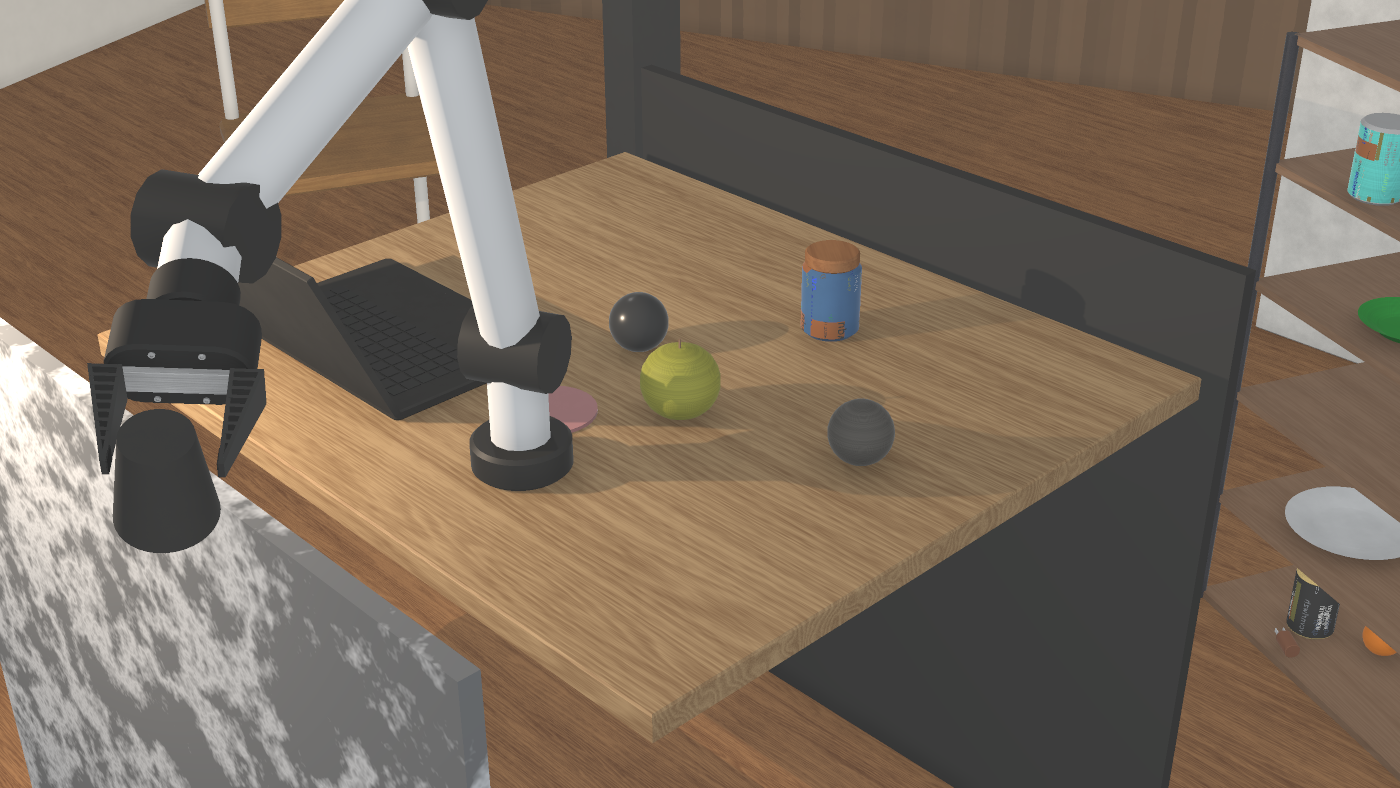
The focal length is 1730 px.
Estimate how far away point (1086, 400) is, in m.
1.832
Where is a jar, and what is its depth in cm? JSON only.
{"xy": [831, 290], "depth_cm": 191.3}
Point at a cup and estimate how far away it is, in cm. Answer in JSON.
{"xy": [162, 484], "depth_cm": 112.7}
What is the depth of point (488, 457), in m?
1.671
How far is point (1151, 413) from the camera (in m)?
1.821
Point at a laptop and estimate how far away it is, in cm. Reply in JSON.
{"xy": [381, 323], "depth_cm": 196.6}
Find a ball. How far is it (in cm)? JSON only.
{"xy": [861, 432], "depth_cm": 167.7}
